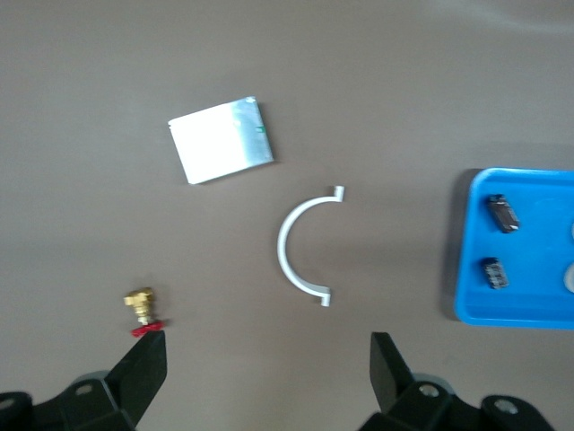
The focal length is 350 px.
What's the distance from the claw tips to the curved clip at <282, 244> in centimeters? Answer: About 40.4 centimetres from the curved clip at <282, 244>.
